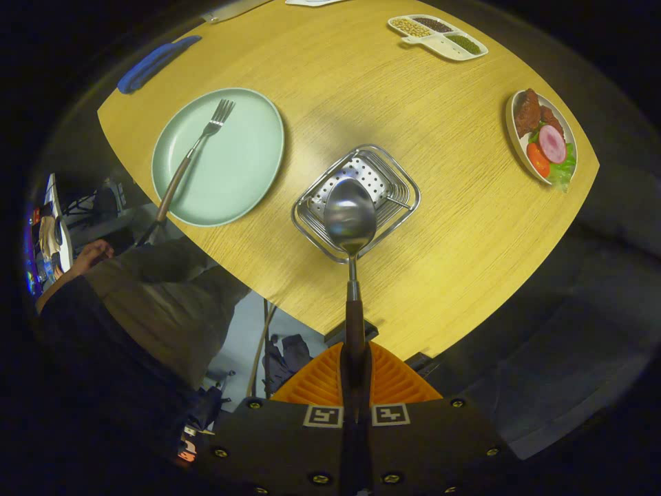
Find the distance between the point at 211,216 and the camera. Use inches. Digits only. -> 10.8
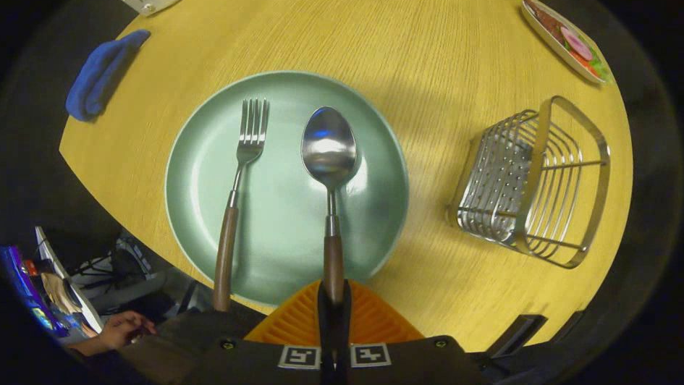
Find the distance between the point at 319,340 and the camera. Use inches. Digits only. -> 3.2
